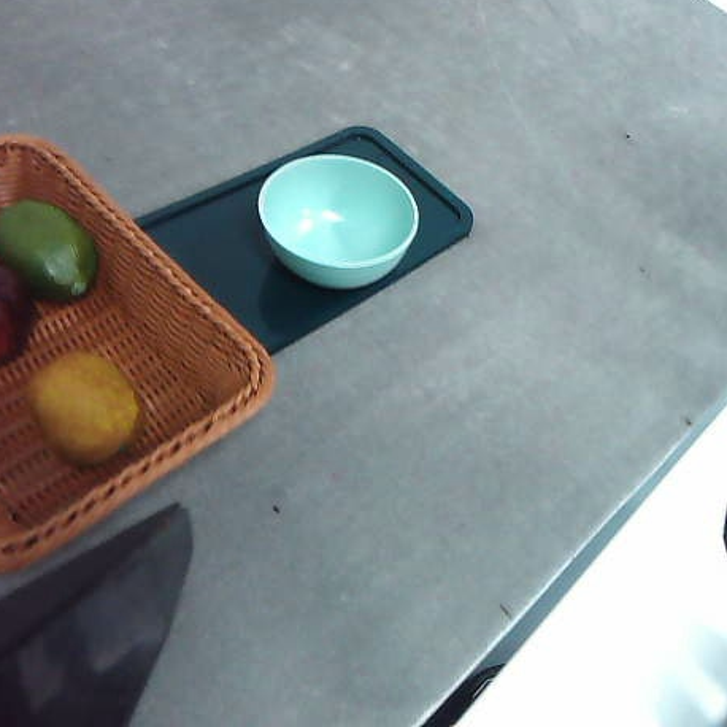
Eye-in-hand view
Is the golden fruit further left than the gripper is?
Yes
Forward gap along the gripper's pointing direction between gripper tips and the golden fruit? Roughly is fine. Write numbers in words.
Thirty-six centimetres
